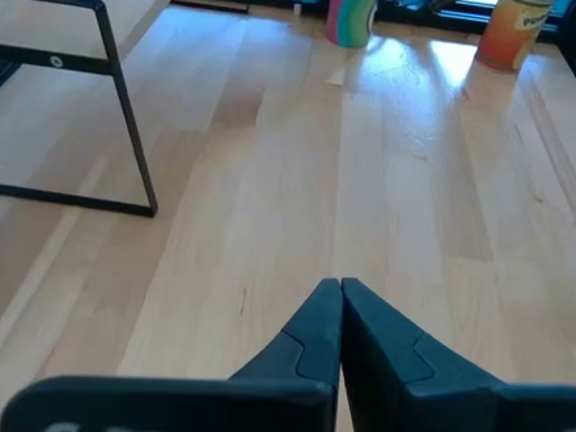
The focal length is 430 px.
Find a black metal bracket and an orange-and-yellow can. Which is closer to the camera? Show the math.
Black metal bracket: pixel (25, 55), depth: about 26.5 cm
Orange-and-yellow can: pixel (525, 3), depth: about 53.1 cm
Depths: 26.5 < 53.1
Closer: black metal bracket
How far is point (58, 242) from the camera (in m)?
0.347
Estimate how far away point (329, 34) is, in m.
0.590
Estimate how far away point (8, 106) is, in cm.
44.9
